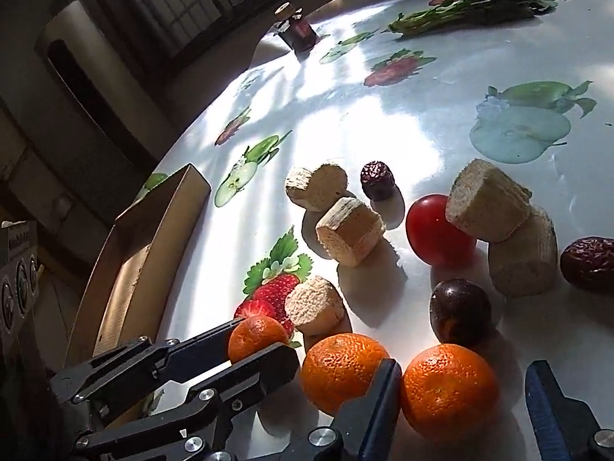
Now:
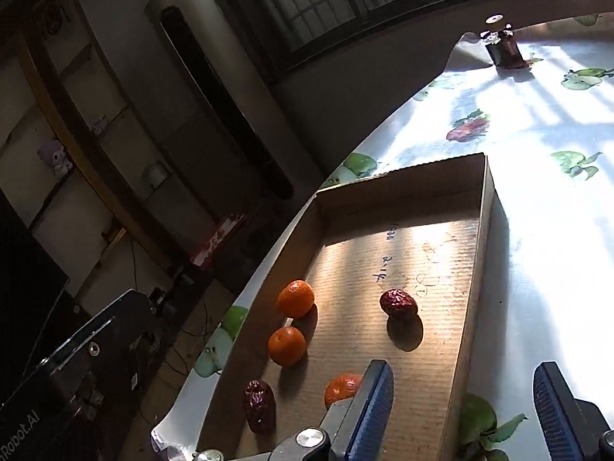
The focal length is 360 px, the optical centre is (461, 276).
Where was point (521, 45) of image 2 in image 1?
[316, 24]
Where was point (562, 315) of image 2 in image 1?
[196, 304]
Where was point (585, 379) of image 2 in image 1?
hidden
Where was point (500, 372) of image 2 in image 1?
hidden
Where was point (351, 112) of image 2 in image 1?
hidden
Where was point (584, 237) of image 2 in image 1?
[234, 226]
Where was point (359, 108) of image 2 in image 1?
hidden
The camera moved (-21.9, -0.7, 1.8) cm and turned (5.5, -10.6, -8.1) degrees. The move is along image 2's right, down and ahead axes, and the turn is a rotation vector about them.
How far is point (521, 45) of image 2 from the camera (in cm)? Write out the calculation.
In image 1: (316, 24)
Lens distortion: too large to triangulate
Depth by eye ≈ 58.5 cm
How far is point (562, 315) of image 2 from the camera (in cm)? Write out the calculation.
In image 1: (196, 304)
Lens distortion: too large to triangulate
Depth by eye ≈ 22.3 cm
